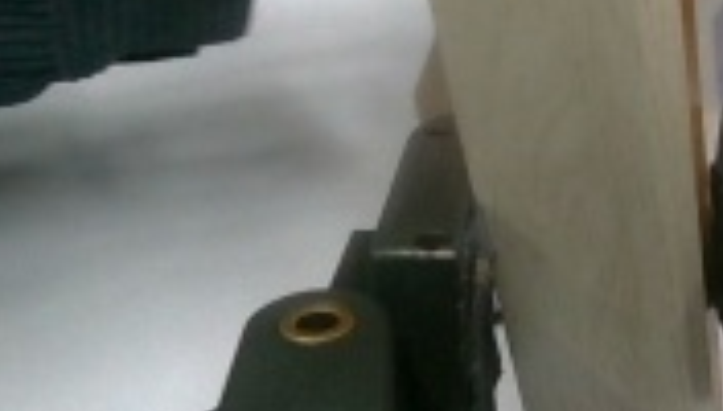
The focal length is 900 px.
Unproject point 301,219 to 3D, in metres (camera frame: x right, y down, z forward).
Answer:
(-0.017, 0.004, 0.286)

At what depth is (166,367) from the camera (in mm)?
246

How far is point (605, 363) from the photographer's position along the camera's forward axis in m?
0.091

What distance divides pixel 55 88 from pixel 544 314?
27.7 centimetres

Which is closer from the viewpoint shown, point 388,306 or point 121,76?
point 388,306

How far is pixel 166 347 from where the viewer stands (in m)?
0.251

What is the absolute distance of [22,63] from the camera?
0.782 feet

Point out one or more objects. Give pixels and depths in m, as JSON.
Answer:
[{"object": "light wooden board", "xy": [552, 63], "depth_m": 0.079}]

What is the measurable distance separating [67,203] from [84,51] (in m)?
0.066

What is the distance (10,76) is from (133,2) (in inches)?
1.45

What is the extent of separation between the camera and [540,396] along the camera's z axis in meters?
0.097

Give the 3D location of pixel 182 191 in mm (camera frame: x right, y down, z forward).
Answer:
(-54, -5, 295)

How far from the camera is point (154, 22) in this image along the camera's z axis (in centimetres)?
24.0

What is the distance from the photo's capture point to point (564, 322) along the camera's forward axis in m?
0.091

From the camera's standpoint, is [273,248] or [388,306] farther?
[273,248]

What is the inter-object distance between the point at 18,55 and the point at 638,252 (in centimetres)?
19.2

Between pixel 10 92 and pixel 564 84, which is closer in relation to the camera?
pixel 564 84

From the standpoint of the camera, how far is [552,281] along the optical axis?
0.089m
